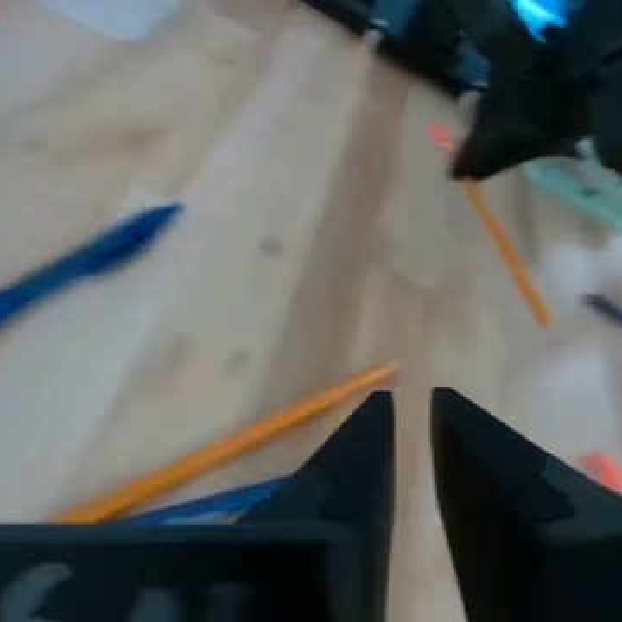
lateral and vertical fingertip move to the blue pen at column 116, row 244 - left by 114 millimeters, then up by 3 millimeters
the long orange pencil at column 104, row 508 axial distance ahead of gripper - 48 millimeters
tool-frame planar TCP move to the long orange pencil at column 104, row 508 - left by 90 millimeters, then down by 62 millimeters
